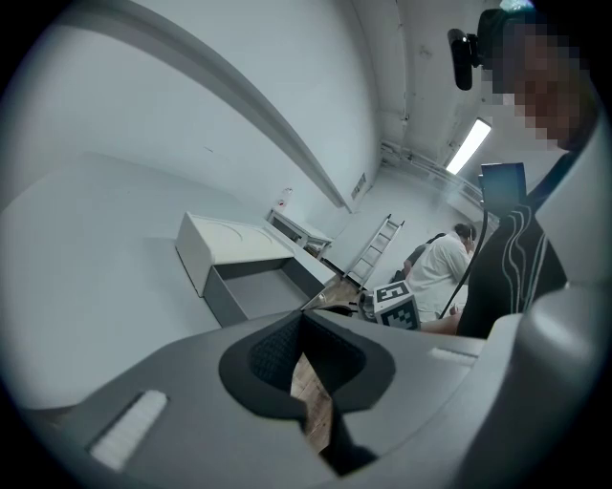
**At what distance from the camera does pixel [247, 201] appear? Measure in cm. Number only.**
122.9

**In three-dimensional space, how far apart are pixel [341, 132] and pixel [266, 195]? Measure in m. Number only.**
1.118

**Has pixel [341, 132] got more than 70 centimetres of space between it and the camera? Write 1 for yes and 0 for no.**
1

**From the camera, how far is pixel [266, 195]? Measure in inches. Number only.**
53.1

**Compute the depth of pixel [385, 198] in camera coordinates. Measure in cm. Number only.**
287.3

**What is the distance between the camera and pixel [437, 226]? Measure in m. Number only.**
2.357

